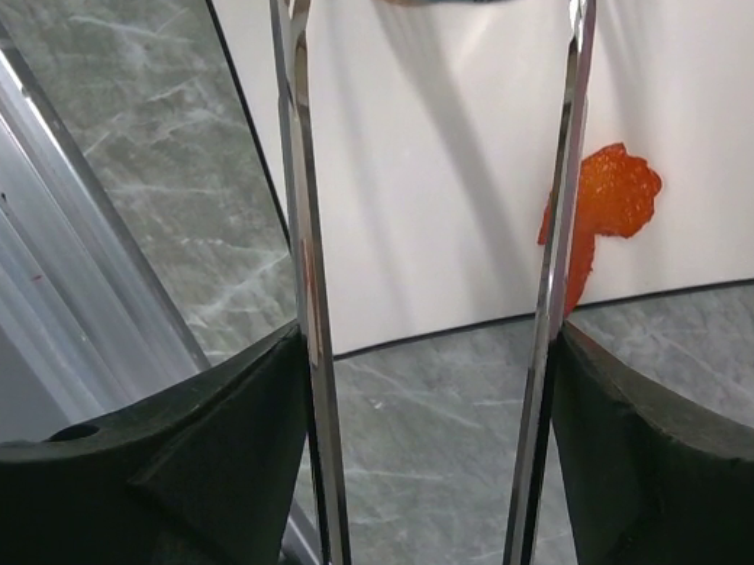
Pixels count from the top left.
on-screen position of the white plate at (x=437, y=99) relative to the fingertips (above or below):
above
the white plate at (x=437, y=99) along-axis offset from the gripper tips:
0.107m
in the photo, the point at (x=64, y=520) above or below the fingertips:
below
